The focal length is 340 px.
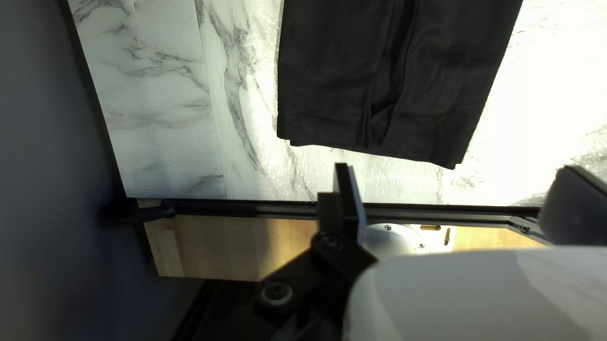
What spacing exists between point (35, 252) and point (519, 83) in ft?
1.95

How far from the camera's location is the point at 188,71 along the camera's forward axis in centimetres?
42.8

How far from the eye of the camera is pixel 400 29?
0.37 meters

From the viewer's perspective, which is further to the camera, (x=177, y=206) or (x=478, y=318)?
(x=177, y=206)

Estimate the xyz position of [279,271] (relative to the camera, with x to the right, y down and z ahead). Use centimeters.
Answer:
(-0.8, 2.7, 10.3)

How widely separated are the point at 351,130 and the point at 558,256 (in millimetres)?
350

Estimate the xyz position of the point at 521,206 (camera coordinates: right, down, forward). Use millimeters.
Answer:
(281, 34, 450)

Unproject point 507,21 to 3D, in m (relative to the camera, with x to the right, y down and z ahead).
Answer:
(0.205, -0.160, 0.350)

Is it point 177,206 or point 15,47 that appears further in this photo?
point 177,206

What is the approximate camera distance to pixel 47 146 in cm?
42.2

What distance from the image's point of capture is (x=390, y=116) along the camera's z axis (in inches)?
15.98

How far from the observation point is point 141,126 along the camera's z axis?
46.9cm

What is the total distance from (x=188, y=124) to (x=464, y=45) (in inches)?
13.54

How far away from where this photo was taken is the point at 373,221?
49.3 centimetres

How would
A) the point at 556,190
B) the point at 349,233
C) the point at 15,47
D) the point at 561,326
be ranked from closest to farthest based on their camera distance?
the point at 561,326
the point at 349,233
the point at 556,190
the point at 15,47

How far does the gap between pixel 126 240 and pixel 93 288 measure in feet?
0.30

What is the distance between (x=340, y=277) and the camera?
9.9 centimetres

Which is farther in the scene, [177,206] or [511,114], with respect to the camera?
[177,206]

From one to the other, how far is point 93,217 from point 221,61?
295 millimetres

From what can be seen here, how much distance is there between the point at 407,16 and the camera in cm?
36.3

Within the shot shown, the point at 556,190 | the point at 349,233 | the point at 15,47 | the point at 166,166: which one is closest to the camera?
the point at 349,233

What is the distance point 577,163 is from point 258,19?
413 millimetres

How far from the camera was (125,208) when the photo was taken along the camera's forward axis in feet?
1.67
